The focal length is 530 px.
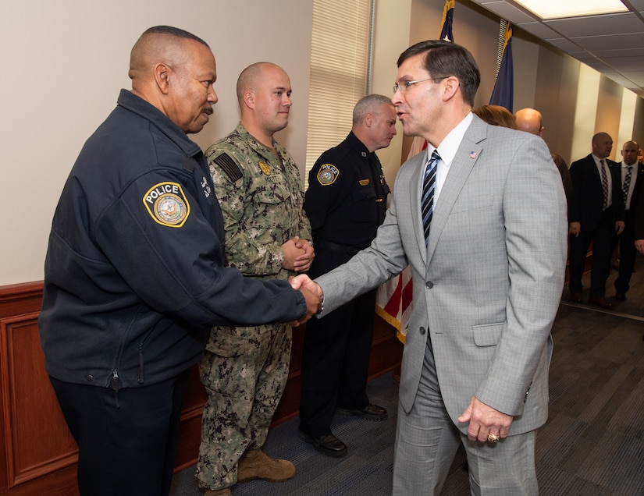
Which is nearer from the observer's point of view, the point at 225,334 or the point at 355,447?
the point at 225,334

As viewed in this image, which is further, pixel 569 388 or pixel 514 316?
pixel 569 388

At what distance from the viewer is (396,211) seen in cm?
161

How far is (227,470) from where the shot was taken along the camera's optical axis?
2170 mm

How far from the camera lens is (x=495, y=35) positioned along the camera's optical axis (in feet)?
15.9

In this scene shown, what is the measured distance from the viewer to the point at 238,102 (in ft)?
8.04

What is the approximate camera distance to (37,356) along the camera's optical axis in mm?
1936

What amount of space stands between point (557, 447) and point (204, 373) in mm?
1879

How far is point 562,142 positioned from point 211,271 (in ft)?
22.5

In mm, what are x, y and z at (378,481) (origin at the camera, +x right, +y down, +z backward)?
(255, 1062, -2402)

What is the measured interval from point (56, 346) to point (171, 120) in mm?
632

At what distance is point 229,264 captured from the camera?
6.76ft

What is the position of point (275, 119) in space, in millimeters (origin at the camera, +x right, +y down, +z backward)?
(-198, -544, -2238)

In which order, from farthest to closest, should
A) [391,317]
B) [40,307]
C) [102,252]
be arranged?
[391,317] > [40,307] > [102,252]

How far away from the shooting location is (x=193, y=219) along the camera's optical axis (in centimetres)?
121

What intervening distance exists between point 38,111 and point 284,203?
0.95 m

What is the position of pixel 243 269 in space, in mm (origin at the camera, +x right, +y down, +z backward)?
(-306, 84, -2072)

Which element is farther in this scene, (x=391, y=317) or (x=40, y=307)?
(x=391, y=317)

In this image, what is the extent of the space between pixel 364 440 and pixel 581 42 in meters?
4.67

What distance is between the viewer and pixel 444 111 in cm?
145

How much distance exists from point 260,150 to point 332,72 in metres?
1.58

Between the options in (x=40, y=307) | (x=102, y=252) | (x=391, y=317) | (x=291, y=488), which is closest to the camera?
(x=102, y=252)

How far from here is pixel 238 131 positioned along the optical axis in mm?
2207
